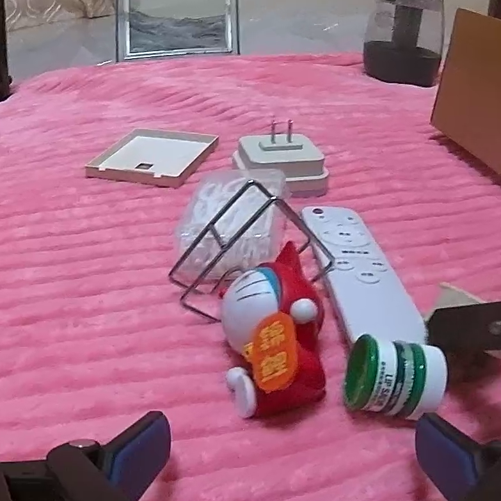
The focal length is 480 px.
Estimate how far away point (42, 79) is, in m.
0.575
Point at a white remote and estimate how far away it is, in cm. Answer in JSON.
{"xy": [365, 276], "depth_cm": 24.5}
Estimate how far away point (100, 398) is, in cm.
18.9
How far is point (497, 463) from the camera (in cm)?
9.1
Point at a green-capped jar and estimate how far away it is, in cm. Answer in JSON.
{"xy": [393, 375], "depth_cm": 17.5}
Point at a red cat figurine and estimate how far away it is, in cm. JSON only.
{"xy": [275, 340], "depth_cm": 18.2}
